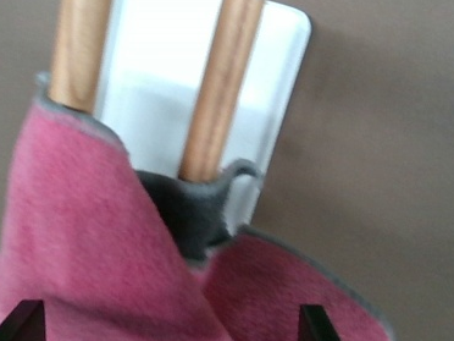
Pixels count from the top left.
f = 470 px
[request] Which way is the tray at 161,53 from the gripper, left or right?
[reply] left
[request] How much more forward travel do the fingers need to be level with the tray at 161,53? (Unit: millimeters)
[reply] 109 millimeters
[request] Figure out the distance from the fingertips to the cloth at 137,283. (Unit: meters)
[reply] 0.028 meters
